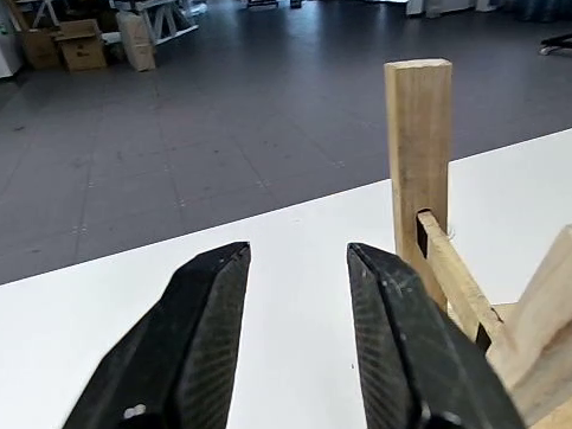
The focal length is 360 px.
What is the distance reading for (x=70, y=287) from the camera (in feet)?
1.438

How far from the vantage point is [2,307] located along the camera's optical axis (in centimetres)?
42.2

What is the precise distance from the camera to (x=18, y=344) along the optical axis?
1.232 feet

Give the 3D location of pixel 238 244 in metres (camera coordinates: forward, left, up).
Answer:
(0.092, 0.012, -0.008)

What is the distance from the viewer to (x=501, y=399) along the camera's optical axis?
5.1cm

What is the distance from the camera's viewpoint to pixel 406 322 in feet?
0.194

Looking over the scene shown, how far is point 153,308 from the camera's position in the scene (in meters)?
0.066

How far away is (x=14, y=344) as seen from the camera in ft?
1.234

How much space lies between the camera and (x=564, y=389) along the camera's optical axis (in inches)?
3.90

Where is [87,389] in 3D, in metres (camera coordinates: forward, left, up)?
(0.057, 0.031, -0.027)

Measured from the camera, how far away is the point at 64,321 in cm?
39.6
